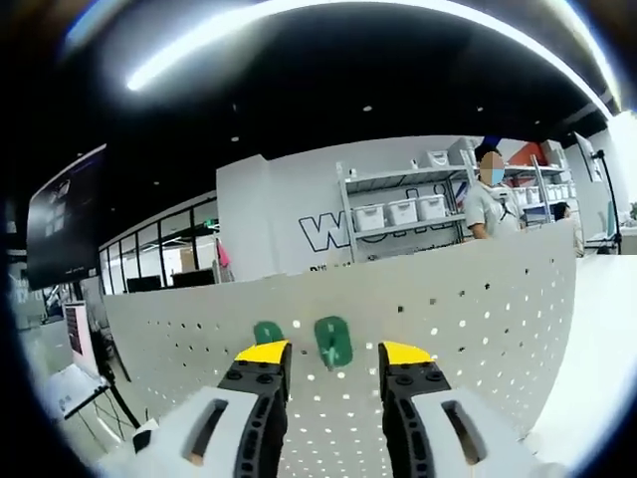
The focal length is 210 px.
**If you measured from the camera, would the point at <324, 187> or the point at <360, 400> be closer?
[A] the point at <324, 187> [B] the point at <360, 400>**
[B]

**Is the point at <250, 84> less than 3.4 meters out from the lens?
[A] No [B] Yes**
[B]

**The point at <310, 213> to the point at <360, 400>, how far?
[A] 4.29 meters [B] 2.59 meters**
[B]

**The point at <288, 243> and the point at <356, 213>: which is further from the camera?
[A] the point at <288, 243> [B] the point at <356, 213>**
[A]

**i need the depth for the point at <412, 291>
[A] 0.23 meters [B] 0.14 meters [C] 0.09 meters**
[B]

